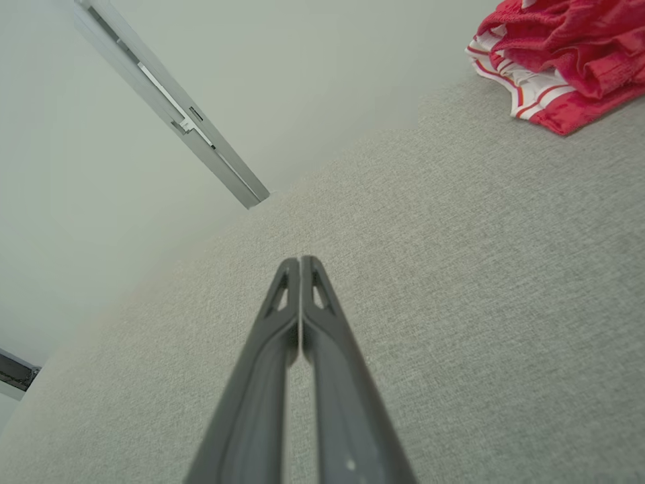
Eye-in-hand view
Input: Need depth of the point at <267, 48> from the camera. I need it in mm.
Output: Approx. 629 mm.
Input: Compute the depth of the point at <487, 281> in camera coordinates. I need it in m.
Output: Approx. 0.195 m.
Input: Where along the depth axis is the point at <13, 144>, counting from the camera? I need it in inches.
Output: Approx. 25.6 in.
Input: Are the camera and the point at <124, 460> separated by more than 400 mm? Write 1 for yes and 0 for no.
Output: 0
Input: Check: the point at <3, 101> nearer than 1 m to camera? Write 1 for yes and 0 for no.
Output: 1
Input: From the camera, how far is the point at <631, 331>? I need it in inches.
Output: Approx. 5.8 in.
